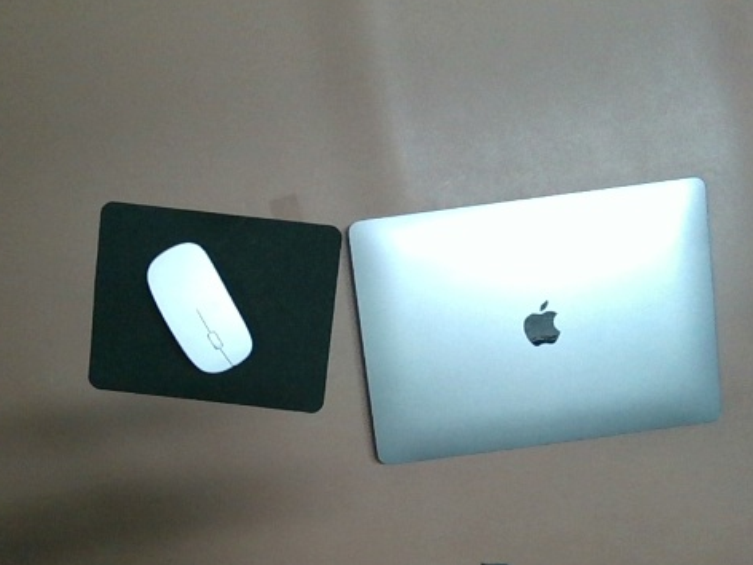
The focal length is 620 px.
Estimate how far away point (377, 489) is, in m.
0.546
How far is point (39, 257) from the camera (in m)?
0.527
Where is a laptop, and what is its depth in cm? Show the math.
Location: (549, 320)
Edges: (362, 344), (711, 299)
Span in pixels = √((711 − 362)² + (344 − 299)²) = 352 px
Real span ≈ 30.1 cm
Distance from the camera = focal length × real span ÷ span in pixels = 620 × 30.1 ÷ 352 = 53.0 cm
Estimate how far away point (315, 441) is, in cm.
54.2
